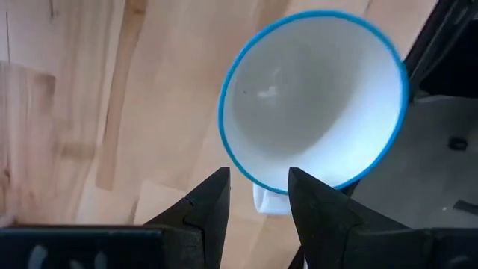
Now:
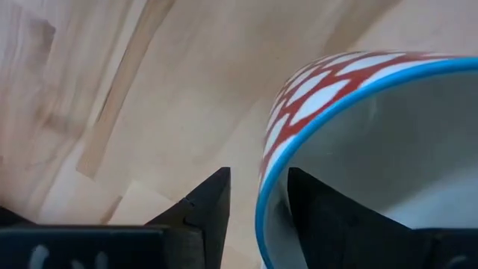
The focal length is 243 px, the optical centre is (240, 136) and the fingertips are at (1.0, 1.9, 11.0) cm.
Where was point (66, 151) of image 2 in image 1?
[84, 172]
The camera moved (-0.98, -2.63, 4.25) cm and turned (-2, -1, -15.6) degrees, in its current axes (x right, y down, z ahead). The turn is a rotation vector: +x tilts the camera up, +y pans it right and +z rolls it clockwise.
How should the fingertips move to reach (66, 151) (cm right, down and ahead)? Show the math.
Match in image 1: (84, 172)
Lens distortion: small
With the camera's turn undone = (84, 172) rotated by (2, 1, 15.6) degrees = (87, 121)
Shift in y = 121 − 151 = -30 px
Pixels from centre = 121 − 136 = -15 px
Depth = (focal length × move down − pixels from centre × move ahead) ÷ shift = (243 × (-2.63) − (-15) × 4.25) ÷ (-30) = (-639.09 − (-63.75)) ÷ (-30) = -575.34 ÷ (-30) = 19.2 cm
Right of the camera ≈ -14.0 cm
Down from the camera ≈ 1.2 cm
From the fingertips = (right, down, depth) − fingertips = (-14.0, 1.2, 19.2) − (1.0, 1.9, 11.0) = (-15.0, -0.7, 8.2) cm
Between the fingers? no
